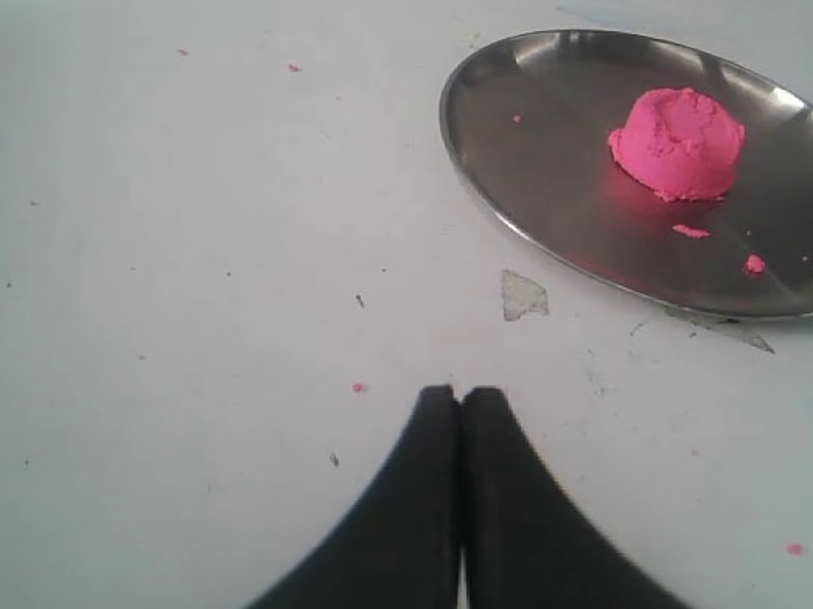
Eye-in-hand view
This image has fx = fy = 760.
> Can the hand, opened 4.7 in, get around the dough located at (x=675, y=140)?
Yes.
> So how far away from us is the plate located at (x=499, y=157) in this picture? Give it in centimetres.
Approximately 41 cm.
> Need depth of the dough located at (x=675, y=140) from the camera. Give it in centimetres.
Approximately 41 cm.
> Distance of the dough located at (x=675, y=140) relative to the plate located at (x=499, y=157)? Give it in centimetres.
Approximately 9 cm.
